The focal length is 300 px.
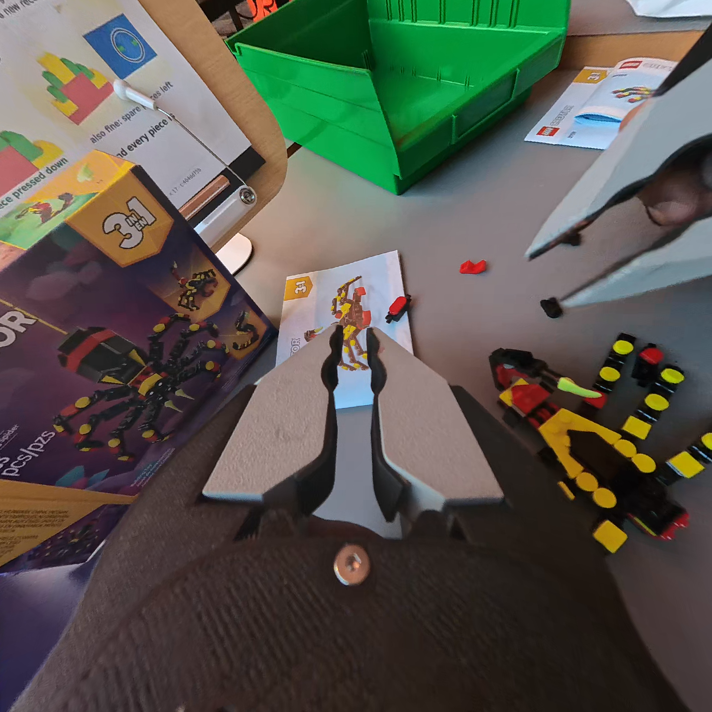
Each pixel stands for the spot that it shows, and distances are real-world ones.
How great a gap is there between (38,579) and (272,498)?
0.855ft

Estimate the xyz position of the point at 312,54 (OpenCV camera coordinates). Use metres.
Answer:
(-0.059, -0.402, 0.399)

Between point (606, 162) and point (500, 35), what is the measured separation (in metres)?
0.32

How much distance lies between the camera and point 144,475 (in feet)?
0.66

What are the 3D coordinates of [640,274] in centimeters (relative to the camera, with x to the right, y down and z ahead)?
(10.6, -3.1, 11.2)

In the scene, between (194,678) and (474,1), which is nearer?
(194,678)

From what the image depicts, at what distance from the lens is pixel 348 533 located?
0.544 feet

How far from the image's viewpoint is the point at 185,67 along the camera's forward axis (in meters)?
0.21

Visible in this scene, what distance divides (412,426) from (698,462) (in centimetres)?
14.2

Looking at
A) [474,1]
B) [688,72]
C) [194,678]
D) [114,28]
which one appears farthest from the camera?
[474,1]

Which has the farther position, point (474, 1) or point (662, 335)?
point (474, 1)

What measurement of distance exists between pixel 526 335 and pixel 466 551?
0.18m

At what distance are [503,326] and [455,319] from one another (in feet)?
0.10

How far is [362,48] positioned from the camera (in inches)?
16.83

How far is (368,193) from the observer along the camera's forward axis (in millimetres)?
312

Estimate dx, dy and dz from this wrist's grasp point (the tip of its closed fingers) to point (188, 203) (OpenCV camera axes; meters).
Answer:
(-0.123, -0.098, 0.068)

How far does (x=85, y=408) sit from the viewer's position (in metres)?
0.15

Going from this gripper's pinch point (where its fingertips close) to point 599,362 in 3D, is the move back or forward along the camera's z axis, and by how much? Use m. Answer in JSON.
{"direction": "forward", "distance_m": 0.023}

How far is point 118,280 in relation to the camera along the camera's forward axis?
0.462 ft

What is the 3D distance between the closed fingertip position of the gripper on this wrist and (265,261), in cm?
19.1

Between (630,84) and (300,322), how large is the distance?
0.37 meters

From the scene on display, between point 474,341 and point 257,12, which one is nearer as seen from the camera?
point 474,341

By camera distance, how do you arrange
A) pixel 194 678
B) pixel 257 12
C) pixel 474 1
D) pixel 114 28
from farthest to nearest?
pixel 257 12
pixel 474 1
pixel 114 28
pixel 194 678

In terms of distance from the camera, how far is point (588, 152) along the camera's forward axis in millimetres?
259

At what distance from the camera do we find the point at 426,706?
1.45 inches

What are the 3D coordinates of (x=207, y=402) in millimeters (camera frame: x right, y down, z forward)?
(-108, 33, 217)

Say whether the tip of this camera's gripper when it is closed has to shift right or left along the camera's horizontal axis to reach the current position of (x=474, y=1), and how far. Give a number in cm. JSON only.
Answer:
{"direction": "right", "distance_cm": 12.2}
